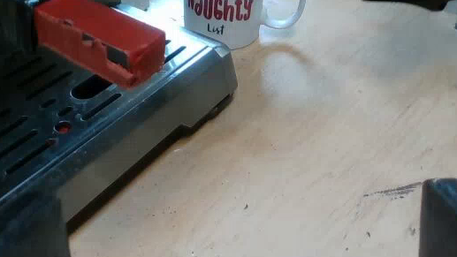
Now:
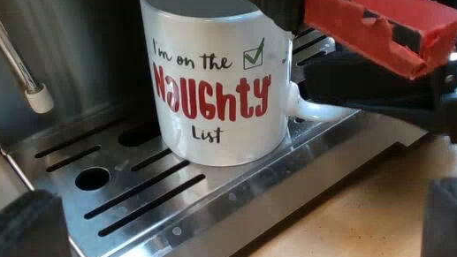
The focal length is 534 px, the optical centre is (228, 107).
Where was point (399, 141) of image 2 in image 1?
[183, 124]
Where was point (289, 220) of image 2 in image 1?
[88, 212]
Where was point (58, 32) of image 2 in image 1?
out of view
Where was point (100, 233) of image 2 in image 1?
out of view
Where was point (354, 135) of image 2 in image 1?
[139, 124]
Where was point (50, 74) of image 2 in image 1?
out of view
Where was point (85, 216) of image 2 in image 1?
out of view
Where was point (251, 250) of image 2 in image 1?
hidden
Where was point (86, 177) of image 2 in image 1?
out of view
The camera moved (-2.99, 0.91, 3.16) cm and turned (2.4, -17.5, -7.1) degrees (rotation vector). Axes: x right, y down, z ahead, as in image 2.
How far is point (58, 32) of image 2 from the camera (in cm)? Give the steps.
Match in image 1: out of view, so can't triangulate
Depth ≈ 31.6 cm
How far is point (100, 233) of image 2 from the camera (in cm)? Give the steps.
Match in image 1: out of view, so can't triangulate
Depth ≈ 27.9 cm
